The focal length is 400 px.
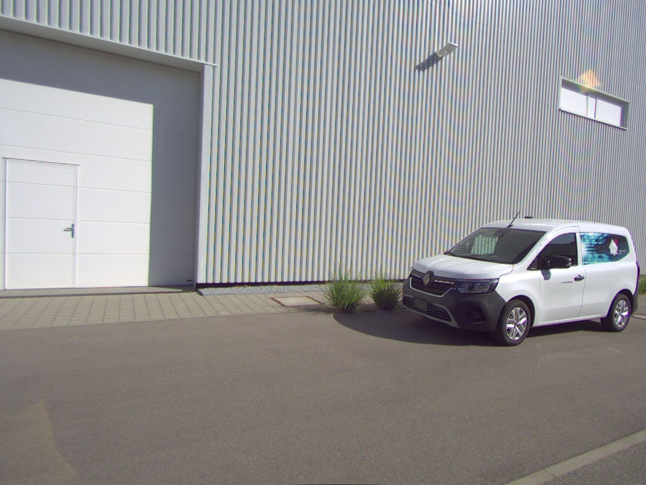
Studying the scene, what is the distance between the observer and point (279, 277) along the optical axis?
29.4 ft

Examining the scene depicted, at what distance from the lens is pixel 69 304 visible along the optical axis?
6.45 metres

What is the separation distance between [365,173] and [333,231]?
1617 mm

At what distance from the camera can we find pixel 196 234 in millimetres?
8163

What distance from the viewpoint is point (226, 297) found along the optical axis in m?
7.51

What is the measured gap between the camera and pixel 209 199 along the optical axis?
820cm

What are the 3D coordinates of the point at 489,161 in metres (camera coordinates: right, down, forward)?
(5.01, -2.34, 11.81)

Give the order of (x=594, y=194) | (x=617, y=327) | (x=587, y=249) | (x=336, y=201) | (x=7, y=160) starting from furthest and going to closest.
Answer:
(x=594, y=194) > (x=336, y=201) > (x=7, y=160) > (x=617, y=327) > (x=587, y=249)

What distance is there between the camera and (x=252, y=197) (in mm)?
8611

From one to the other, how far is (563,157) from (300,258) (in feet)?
33.6

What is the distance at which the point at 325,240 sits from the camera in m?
9.42

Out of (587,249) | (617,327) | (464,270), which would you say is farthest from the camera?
(617,327)

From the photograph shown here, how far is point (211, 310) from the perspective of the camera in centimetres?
644

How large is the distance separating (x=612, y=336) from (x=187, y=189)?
326 inches

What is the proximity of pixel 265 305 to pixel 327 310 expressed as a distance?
108 centimetres

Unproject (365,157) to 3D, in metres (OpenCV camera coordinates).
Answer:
(1.05, -2.01, 9.79)

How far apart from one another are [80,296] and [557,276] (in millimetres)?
7824

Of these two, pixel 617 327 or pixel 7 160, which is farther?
pixel 7 160

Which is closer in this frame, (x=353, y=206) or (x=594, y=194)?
(x=353, y=206)

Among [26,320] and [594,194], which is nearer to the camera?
[26,320]

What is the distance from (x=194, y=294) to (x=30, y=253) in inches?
118

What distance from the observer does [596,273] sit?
625cm

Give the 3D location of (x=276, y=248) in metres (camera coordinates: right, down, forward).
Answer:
(-1.02, 0.13, 8.92)
